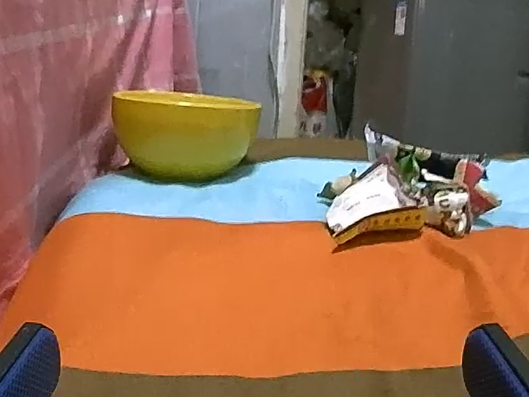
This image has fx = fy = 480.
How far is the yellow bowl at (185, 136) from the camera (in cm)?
41.8
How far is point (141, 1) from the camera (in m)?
0.53
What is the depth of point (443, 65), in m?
1.24
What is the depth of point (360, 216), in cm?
29.3
